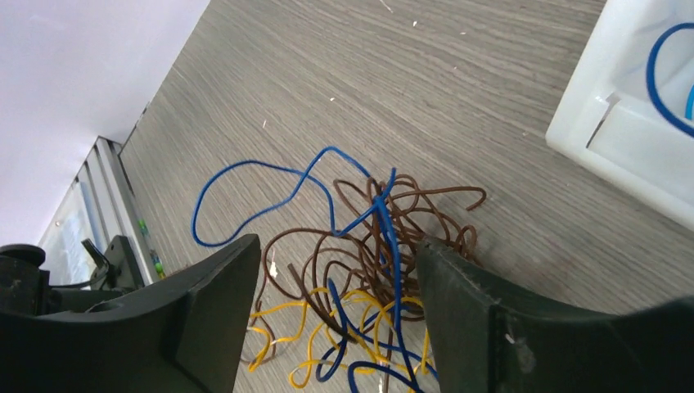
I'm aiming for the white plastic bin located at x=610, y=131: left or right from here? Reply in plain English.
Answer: To reach the white plastic bin located at x=610, y=131, the hand has to go right.
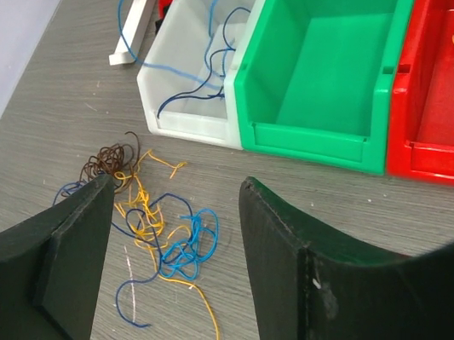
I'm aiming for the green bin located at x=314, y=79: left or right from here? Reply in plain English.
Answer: To reach the green bin located at x=314, y=79, the hand has to go right.
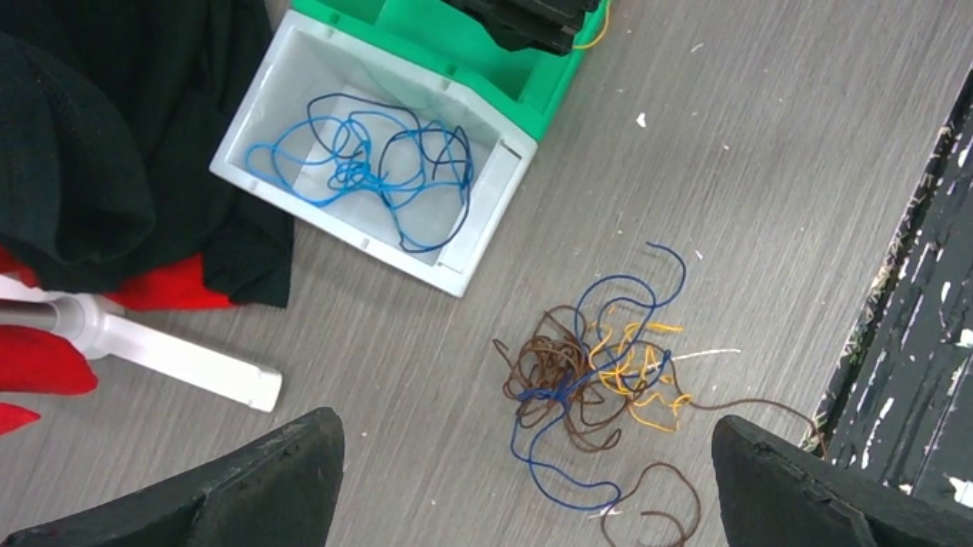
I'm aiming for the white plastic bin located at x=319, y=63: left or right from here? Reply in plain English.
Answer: To reach the white plastic bin located at x=319, y=63, the hand has to go left.
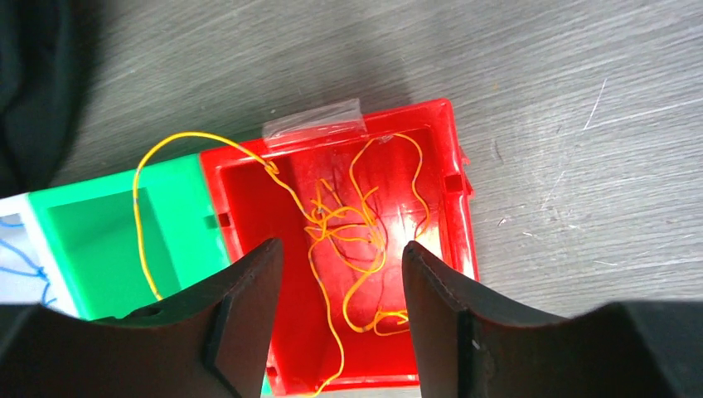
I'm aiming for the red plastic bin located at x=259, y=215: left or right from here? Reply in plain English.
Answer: To reach the red plastic bin located at x=259, y=215, the hand has to go left.
